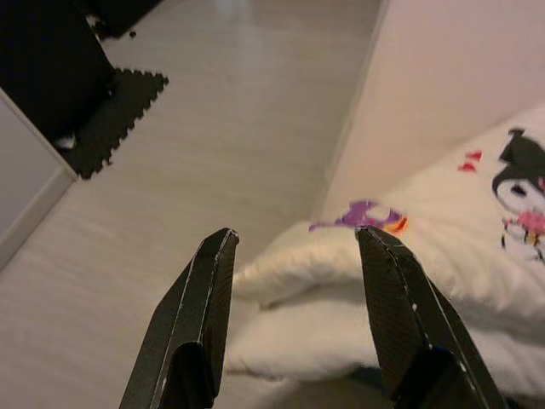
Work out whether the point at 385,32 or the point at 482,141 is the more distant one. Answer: the point at 385,32
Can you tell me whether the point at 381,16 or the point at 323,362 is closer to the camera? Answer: the point at 323,362
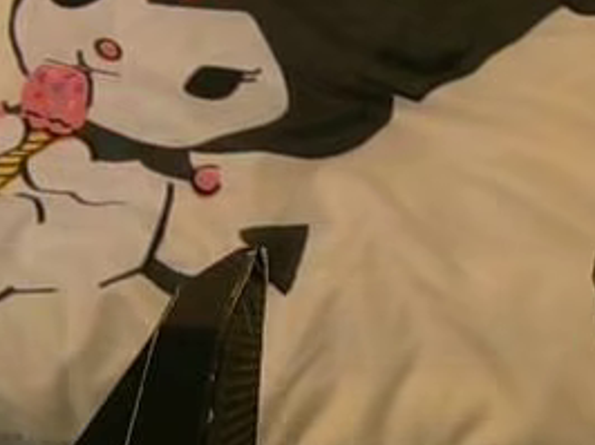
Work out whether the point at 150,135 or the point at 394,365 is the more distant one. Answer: the point at 150,135
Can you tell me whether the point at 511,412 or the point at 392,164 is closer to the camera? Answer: the point at 511,412
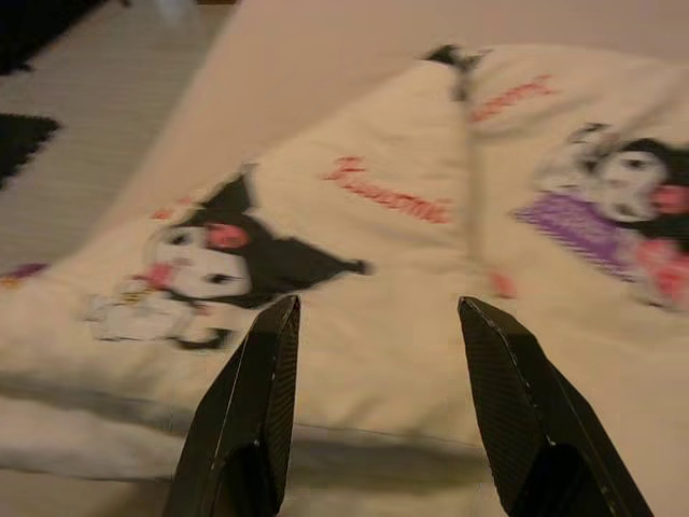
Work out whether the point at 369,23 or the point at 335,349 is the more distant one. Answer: the point at 369,23
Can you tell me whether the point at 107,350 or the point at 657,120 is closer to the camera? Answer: the point at 107,350
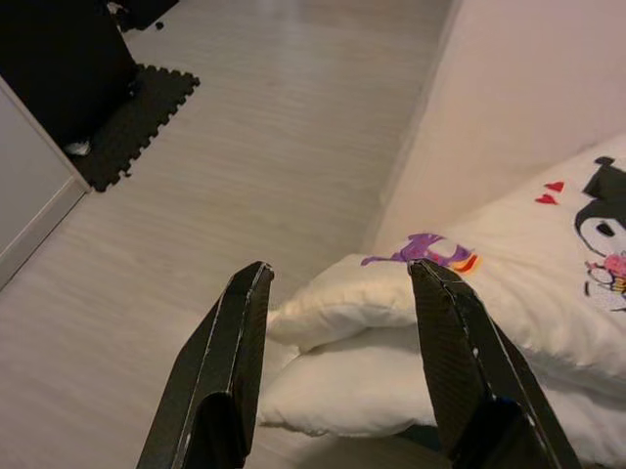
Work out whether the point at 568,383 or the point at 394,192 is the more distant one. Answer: the point at 394,192
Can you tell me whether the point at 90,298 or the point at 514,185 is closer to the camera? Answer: the point at 514,185
